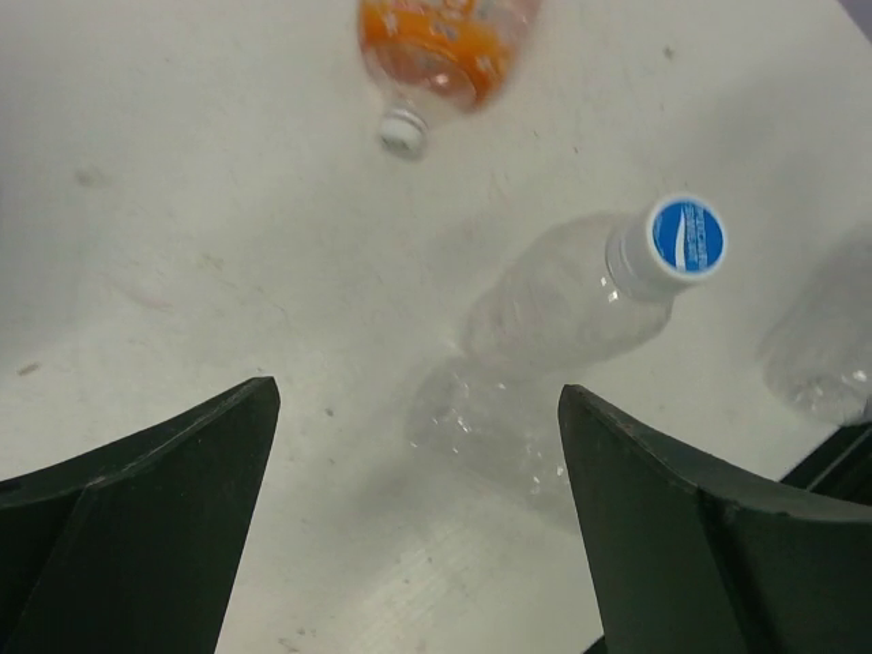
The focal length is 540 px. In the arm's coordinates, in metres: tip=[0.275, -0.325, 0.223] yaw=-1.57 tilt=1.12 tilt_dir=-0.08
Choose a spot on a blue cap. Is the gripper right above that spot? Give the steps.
Blue cap: pixel (687, 237)
Spot straight below the gripper: (374, 430)
Gap right in the image: about 0.084 m
Gap up in the image: about 0.051 m
Image right, in the arm's axes = (cos(yaw), sin(yaw)) = (cos(-1.57), sin(-1.57)) = (0.001, -1.000)
Image up, in the arm's axes = (-sin(yaw), cos(yaw)) = (1.000, 0.001)
Move = gap right * image right + gap up * image up = 0.084 * (0.001, -1.000) + 0.051 * (1.000, 0.001) = (0.051, -0.084) m
Goal = tip + move = (0.275, -0.325) + (0.051, -0.084) = (0.326, -0.409) m
Distance to move = sqrt(0.051^2 + (-0.084)^2) = 0.098 m
Lined up (within 0.02 m)? 0.098 >= 0.02, so no
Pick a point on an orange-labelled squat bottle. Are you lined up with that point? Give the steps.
Orange-labelled squat bottle: pixel (436, 41)
Spot straight below the gripper: (374, 430)
Gap right in the image: about 0.026 m
Gap up in the image: about 0.241 m
Image right, in the arm's axes = (cos(yaw), sin(yaw)) = (cos(-1.57), sin(-1.57)) = (0.001, -1.000)
Image up, in the arm's axes = (-sin(yaw), cos(yaw)) = (1.000, 0.001)
Move = gap right * image right + gap up * image up = 0.026 * (0.001, -1.000) + 0.241 * (1.000, 0.001) = (0.241, -0.026) m
Goal = tip + move = (0.275, -0.325) + (0.241, -0.026) = (0.516, -0.351) m
Distance to move = sqrt(0.241^2 + (-0.026)^2) = 0.242 m
Lined up (within 0.02 m)? 0.242 >= 0.02, so no
